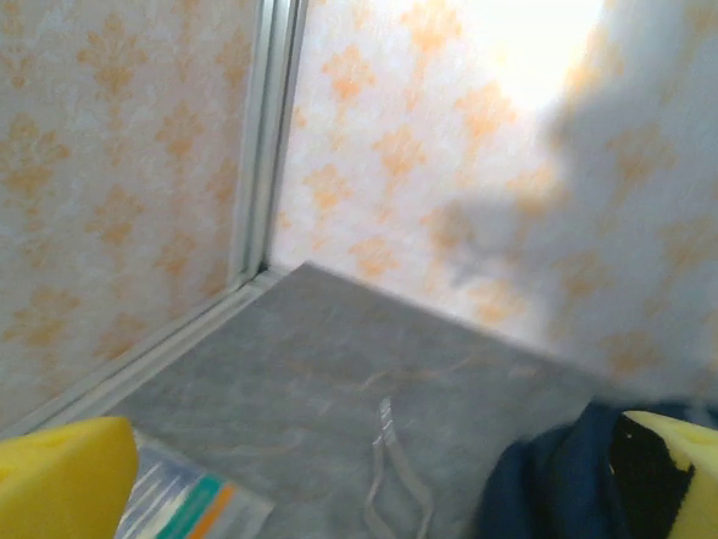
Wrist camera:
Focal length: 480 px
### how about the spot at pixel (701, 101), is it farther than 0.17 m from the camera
Yes.

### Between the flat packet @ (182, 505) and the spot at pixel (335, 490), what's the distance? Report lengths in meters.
0.096 m.

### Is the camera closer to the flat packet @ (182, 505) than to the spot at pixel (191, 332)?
Yes.

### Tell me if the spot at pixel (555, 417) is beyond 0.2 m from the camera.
Yes.

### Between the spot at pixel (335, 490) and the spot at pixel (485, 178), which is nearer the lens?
The spot at pixel (335, 490).

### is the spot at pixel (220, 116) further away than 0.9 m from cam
No.

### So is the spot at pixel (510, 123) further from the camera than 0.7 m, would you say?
No.

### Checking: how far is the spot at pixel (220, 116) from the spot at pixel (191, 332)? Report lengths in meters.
0.211 m.

